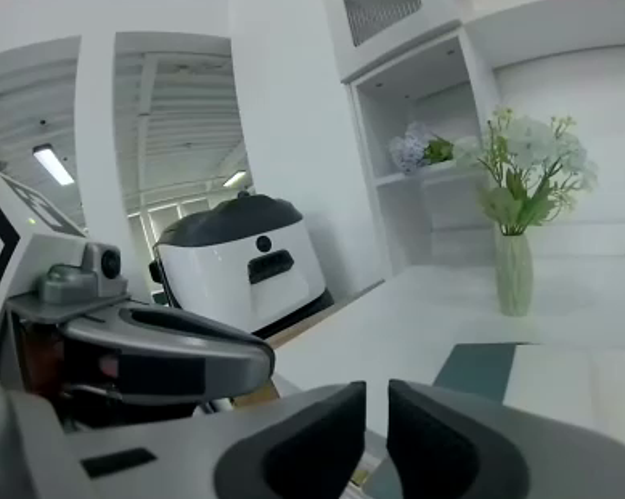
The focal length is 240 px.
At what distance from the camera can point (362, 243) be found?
38.16 inches

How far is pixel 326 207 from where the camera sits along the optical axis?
1.09 m

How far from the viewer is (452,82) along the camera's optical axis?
502mm

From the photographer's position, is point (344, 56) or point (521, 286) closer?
point (521, 286)

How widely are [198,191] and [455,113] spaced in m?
5.12

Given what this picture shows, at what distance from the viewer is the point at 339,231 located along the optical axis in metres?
1.06

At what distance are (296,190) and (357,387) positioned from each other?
120.2cm

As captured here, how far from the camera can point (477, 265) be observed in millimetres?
502

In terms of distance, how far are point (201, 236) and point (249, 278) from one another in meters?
0.19

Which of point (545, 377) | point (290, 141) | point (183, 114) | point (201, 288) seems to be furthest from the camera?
point (183, 114)

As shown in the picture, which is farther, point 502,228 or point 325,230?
point 325,230

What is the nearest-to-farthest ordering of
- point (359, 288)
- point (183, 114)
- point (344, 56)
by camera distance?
point (344, 56), point (359, 288), point (183, 114)

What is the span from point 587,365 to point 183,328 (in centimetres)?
38.1

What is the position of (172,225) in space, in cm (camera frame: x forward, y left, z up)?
(82.0, 48.0, 8.4)

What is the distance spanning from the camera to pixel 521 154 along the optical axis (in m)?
0.18

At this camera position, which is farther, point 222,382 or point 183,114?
point 183,114

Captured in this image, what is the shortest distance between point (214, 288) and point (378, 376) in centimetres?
59.8

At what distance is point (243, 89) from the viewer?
146.2 centimetres

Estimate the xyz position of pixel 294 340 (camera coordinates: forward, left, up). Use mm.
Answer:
(439, 37, -168)

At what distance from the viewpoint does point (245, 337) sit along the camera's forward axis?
5.56 inches

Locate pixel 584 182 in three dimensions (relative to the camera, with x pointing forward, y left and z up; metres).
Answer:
(0.174, -0.320, 0.093)

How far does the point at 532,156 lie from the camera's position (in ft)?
0.57

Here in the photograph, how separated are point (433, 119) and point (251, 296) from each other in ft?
2.54
